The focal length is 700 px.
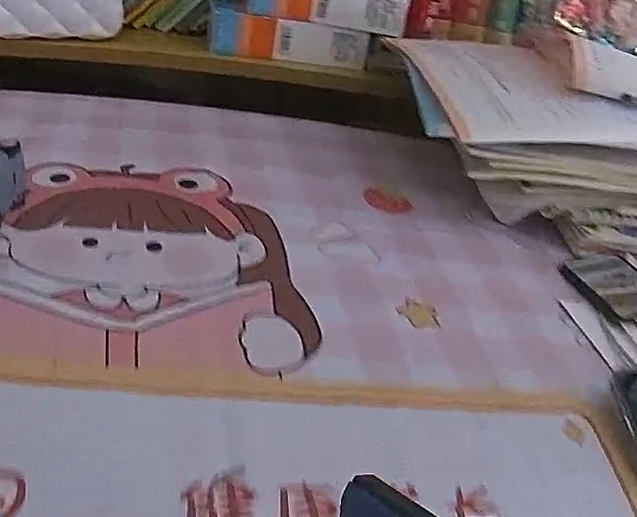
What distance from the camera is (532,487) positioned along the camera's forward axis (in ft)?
1.02

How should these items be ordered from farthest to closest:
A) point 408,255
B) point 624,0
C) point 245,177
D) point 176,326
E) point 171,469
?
point 624,0, point 245,177, point 408,255, point 176,326, point 171,469

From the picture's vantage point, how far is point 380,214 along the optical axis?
0.50m

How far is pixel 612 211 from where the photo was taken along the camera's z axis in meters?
0.51

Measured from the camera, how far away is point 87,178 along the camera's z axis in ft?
1.51

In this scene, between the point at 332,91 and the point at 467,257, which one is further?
the point at 332,91

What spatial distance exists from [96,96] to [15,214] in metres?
0.24

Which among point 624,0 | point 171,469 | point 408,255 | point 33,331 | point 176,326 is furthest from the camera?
point 624,0

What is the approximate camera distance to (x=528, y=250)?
511mm

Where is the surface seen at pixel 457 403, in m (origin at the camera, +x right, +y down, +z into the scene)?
(0.072, 0.071, 0.348)

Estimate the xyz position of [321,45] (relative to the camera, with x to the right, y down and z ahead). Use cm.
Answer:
(0.9, -19.5, 63.8)

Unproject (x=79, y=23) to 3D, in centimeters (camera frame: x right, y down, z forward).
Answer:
(-20.2, -21.4, 58.2)

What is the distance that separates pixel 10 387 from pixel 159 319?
0.288ft

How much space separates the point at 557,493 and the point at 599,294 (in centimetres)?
19.5

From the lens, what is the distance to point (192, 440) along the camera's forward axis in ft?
0.94

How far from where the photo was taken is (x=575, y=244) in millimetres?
518

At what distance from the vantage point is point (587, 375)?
15.58 inches

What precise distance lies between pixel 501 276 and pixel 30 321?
0.30 m

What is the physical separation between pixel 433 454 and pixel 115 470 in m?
0.14

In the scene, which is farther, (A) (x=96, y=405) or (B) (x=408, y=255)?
(B) (x=408, y=255)

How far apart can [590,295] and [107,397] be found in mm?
335

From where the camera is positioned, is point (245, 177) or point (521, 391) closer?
point (521, 391)

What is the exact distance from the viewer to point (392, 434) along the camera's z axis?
319mm
